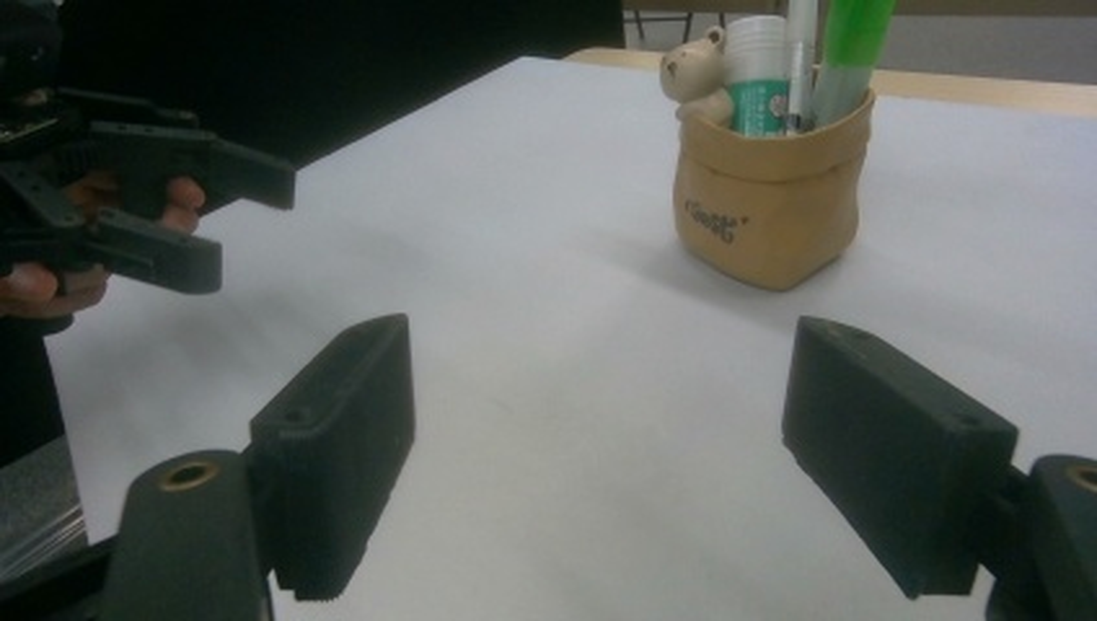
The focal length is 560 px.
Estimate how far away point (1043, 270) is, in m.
0.238
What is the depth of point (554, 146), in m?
0.428
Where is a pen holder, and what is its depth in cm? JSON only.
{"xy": [764, 187], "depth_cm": 22.6}
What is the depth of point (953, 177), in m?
0.299
